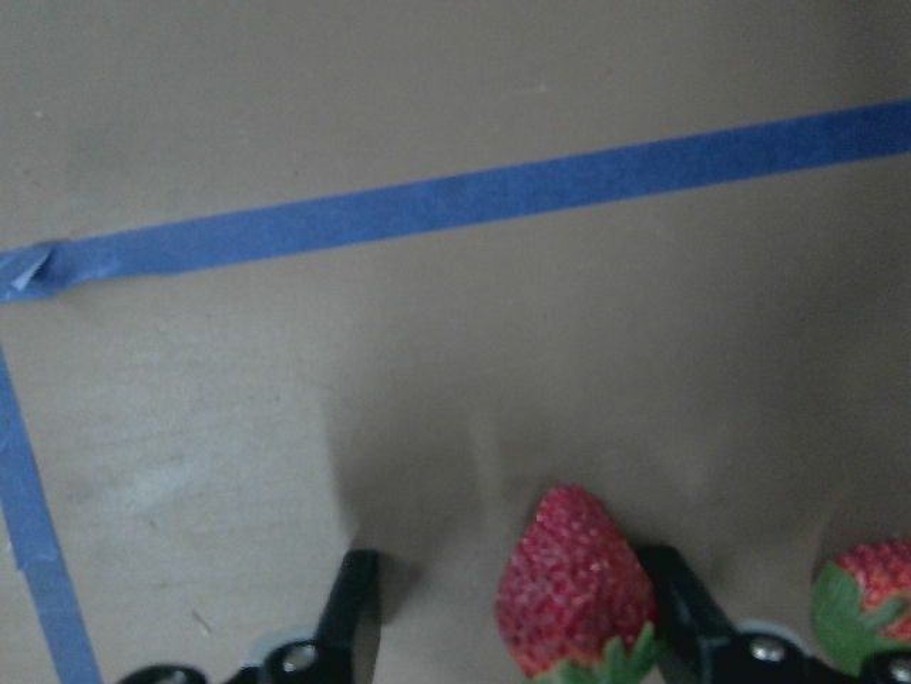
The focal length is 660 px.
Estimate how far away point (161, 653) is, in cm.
15.3
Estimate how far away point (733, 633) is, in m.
0.116
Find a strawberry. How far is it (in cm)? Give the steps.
Pixel: (578, 599)
Edges: (500, 584), (652, 584)
Size in pixels = 652 - 500 = 152 px
True size ≈ 2.9 cm
Distance from the camera = focal length × true size / size in pixels = 660 × 2.9 / 152 = 12.6 cm
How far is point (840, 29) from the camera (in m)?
0.125
